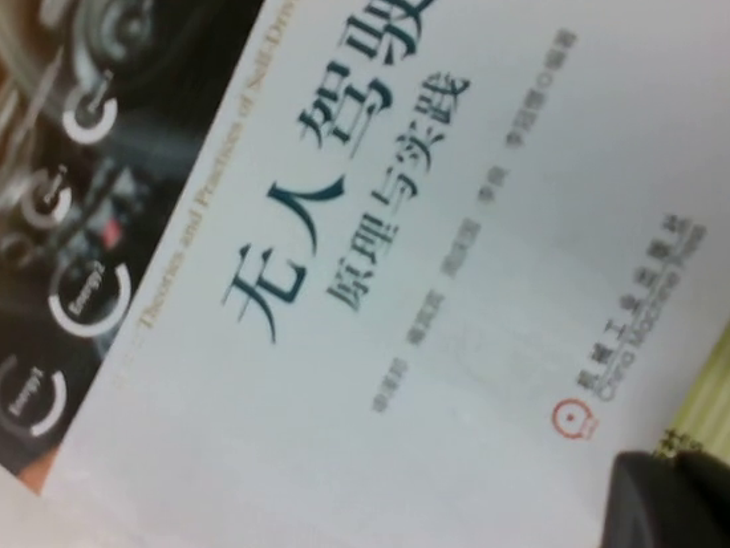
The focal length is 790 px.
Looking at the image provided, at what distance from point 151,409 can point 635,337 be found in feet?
0.342

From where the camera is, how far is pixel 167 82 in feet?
0.601

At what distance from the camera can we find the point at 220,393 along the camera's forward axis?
0.569 feet

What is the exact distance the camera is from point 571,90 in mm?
153

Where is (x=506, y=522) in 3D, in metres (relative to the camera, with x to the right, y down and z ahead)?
(0.026, 0.046, 0.149)

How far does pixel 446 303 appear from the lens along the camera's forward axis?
15.8 centimetres

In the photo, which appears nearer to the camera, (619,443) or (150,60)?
(619,443)

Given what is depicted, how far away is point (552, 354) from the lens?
0.489 ft

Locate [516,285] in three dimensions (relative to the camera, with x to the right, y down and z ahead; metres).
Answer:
(0.029, 0.002, 0.153)

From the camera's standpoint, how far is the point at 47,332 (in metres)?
0.190

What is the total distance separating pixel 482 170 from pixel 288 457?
0.233 feet

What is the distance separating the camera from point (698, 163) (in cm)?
14.3

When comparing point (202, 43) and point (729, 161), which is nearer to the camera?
point (729, 161)

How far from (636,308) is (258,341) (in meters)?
0.077

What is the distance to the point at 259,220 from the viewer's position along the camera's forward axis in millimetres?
174

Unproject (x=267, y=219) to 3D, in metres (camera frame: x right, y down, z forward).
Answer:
(-0.021, -0.012, 0.174)

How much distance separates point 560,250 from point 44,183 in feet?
0.401

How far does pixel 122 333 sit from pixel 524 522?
98 millimetres

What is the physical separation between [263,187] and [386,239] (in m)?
0.031

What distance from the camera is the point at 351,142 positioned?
0.169 m

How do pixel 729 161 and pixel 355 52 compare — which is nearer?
pixel 729 161
